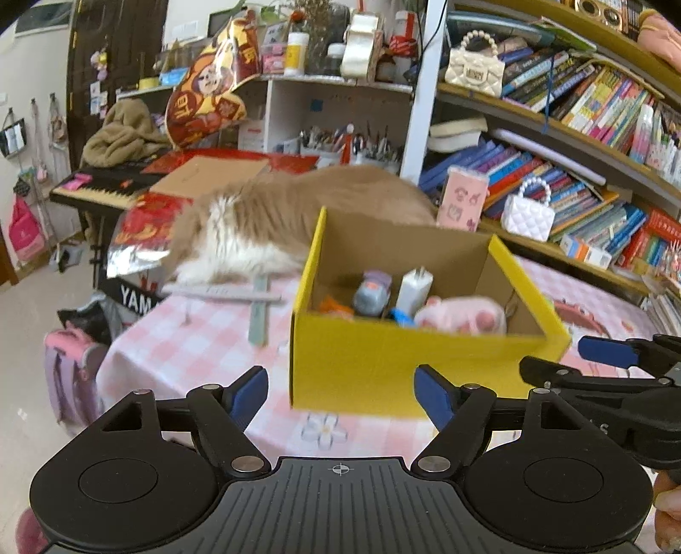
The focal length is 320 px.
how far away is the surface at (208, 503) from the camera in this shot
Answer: 1.8 inches
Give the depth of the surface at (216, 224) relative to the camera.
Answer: 16.5 inches
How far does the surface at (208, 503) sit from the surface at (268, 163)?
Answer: 29.4 inches
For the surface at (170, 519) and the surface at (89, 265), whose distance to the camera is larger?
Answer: The surface at (89, 265)
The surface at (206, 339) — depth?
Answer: 13.2 inches
